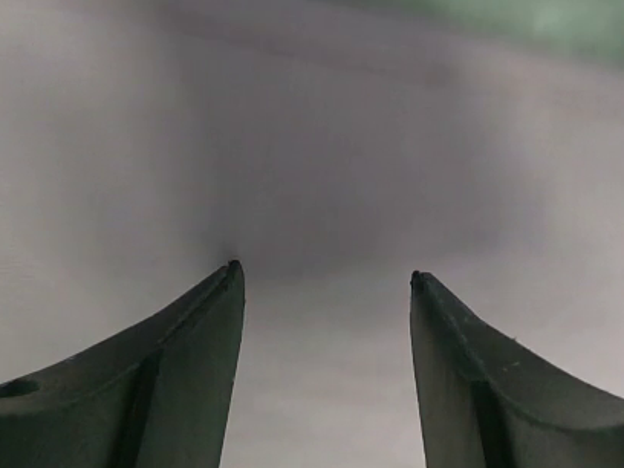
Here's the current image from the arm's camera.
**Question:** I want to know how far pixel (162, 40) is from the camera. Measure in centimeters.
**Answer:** Depth: 11.3 centimeters.

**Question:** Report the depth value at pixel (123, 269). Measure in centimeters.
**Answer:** 15.3 centimeters from the camera.

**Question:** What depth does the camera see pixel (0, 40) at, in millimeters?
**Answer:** Its depth is about 109 millimeters.

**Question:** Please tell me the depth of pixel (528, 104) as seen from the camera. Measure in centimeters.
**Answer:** Estimated at 13.8 centimeters.

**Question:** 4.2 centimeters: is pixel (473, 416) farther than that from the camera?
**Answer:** Yep

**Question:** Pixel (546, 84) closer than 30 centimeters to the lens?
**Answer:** Yep

